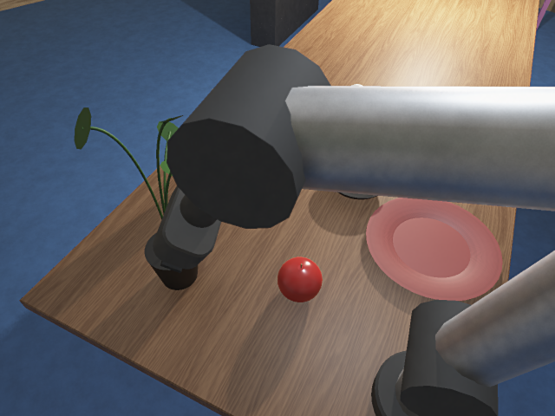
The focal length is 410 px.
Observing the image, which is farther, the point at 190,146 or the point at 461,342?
the point at 461,342

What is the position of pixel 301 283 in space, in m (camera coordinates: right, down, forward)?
(0.039, 0.125, 0.675)

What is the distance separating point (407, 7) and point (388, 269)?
1315mm

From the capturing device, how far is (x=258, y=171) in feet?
0.93

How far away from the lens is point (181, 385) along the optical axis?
62.2 centimetres

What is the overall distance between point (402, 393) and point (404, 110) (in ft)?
1.17

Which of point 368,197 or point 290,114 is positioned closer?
point 290,114

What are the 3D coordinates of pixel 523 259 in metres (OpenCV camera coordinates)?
(0.983, 0.206, 1.639)

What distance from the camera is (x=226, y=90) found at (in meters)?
0.29

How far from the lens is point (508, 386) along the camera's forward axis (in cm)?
129.8

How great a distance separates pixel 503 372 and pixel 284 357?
33.6cm

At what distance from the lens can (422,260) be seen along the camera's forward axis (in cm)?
78.6

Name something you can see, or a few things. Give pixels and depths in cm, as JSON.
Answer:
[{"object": "plate", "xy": [434, 249], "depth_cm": 80.5}]

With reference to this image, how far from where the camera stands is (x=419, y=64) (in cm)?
132.3

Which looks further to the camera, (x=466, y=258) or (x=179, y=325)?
(x=466, y=258)

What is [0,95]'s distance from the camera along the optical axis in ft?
7.74

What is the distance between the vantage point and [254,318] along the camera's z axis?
2.297 ft

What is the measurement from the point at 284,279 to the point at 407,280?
0.23 m
